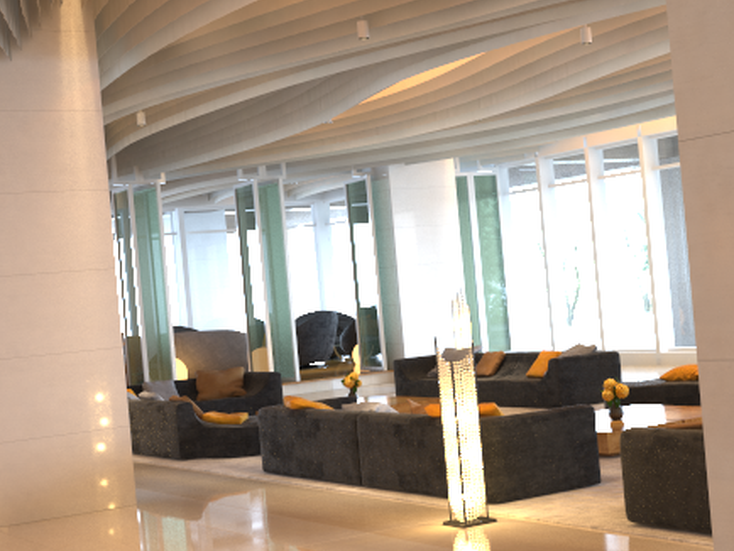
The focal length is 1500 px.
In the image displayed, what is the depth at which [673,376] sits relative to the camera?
49.5 ft

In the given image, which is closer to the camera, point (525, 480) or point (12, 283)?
point (525, 480)

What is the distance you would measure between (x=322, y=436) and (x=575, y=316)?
13.0 m

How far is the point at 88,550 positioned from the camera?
32.9 feet

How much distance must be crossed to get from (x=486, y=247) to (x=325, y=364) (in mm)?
4638

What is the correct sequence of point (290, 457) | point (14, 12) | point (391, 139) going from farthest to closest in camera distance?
point (391, 139)
point (290, 457)
point (14, 12)

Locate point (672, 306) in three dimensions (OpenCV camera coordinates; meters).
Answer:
(4.62, 0.48, 22.43)

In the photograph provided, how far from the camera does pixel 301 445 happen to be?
12.5m

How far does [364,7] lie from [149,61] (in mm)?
3067

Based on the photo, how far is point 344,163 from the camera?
2367cm

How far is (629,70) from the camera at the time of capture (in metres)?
16.8

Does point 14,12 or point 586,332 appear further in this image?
point 586,332

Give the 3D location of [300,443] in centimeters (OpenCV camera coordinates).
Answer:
(-54, 139, 1254)

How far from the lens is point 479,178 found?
25.8 m

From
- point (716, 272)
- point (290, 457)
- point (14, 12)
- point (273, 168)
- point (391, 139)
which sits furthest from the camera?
point (273, 168)

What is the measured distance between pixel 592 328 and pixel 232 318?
9524 millimetres

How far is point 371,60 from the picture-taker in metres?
13.2

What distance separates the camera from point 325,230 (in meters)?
32.2

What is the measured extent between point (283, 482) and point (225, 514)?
1.58 m

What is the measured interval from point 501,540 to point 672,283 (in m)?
14.2

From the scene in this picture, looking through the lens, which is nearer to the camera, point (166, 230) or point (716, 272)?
point (716, 272)

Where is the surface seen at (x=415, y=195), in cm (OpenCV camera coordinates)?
(79, -131, 2458)

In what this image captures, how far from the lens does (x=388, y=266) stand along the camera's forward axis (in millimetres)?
24606
